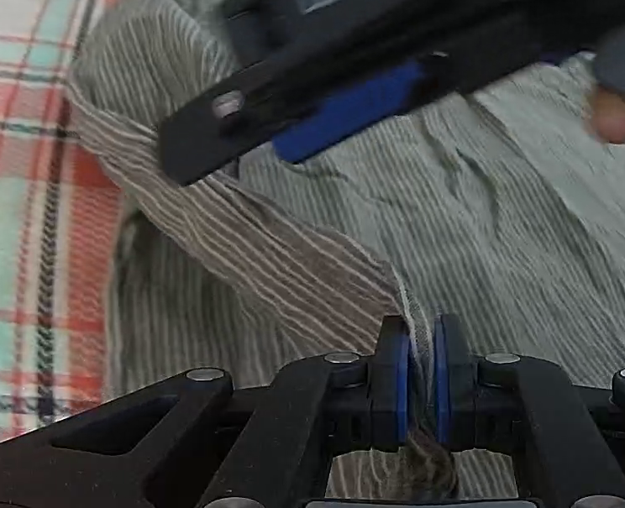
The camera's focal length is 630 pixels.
[INFO] camera range to pixel (25, 339): 22 centimeters
[INFO] larger camera distance pixel (616, 400) or pixel (109, 288): Pixel (109, 288)
[INFO] depth to pixel (145, 422): 9 centimeters
[INFO] pixel (139, 347) z-depth: 22 centimeters
[INFO] pixel (224, 433) range from camera: 10 centimeters
